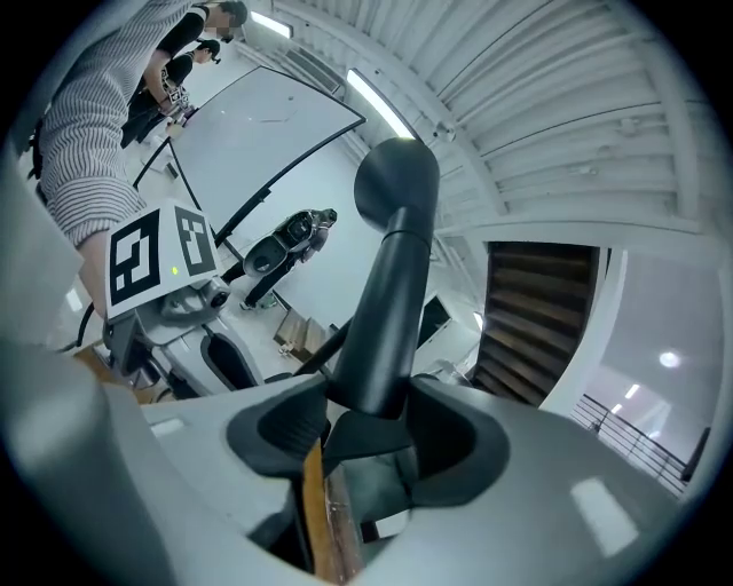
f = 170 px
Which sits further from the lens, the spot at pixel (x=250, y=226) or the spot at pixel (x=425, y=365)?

My answer is the spot at pixel (x=425, y=365).

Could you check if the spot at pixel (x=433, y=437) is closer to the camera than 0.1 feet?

no

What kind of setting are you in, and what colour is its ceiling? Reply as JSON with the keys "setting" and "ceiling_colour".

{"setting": "indoor room", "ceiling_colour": "white"}

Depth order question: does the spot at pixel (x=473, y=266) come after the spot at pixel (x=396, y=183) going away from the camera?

yes

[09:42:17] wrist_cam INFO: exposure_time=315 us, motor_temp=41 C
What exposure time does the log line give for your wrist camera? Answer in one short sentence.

The exposure time is 315 us.

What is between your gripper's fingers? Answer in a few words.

A black cylindrical object with a flared end

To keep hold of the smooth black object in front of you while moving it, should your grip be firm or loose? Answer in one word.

Firm

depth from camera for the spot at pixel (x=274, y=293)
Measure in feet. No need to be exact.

Roughly 9 feet.

